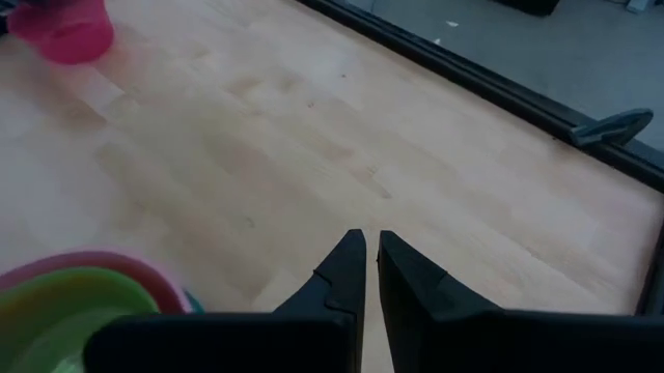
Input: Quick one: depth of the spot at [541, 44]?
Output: 158.2 centimeters.
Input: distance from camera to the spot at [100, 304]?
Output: 24.8 centimeters.
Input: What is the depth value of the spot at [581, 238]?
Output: 36.4 centimeters.
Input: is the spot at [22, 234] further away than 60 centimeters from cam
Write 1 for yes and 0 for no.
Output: 0
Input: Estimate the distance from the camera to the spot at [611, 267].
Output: 34.9 centimeters.
